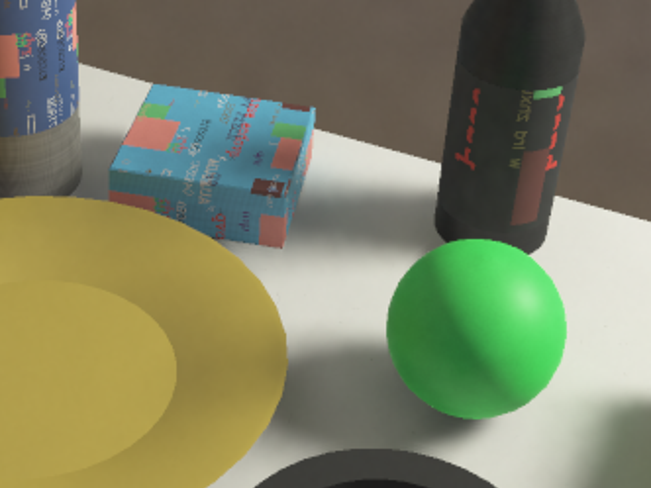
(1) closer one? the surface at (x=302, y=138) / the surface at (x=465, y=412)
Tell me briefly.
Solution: The surface at (x=465, y=412) sits closer.
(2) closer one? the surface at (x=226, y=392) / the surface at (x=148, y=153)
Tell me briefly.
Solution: The surface at (x=226, y=392) sits closer.
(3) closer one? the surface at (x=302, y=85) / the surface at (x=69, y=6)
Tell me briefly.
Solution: The surface at (x=69, y=6) sits closer.
